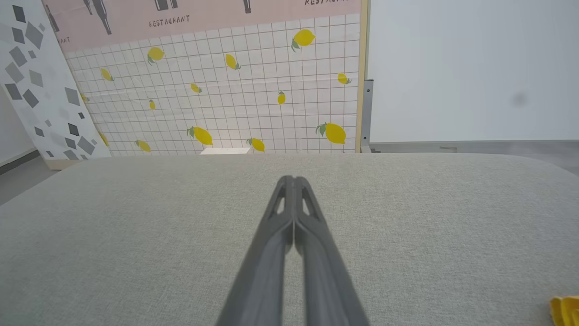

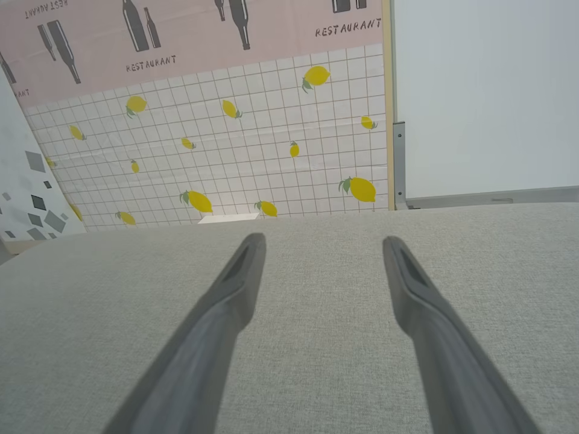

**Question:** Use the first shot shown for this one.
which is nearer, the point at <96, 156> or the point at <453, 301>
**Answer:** The point at <453, 301>.

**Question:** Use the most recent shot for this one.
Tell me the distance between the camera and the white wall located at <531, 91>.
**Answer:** About 813 millimeters.

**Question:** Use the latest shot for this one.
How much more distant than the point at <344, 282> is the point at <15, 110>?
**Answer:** About 780 millimeters.

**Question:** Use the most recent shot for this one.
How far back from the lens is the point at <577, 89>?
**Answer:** About 784 millimeters.

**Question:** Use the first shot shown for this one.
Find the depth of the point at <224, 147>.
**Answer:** About 1093 millimeters.

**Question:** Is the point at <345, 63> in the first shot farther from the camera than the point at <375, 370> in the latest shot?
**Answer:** Yep.

